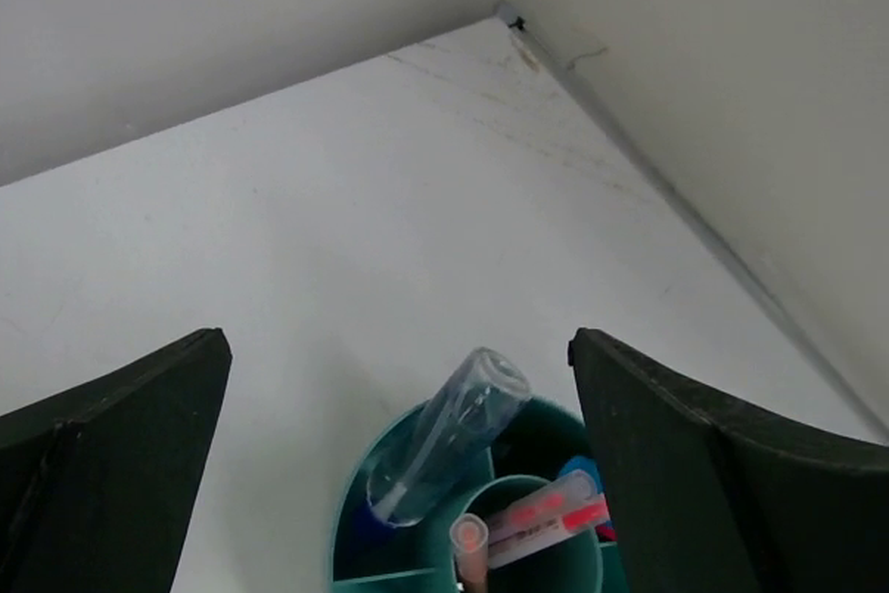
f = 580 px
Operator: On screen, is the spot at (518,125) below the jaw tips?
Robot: No.
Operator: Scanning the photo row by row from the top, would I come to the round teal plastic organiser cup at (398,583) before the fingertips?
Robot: No.
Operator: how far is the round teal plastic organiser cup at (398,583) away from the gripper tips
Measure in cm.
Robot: The round teal plastic organiser cup at (398,583) lies roughly 15.4 cm from the fingertips.
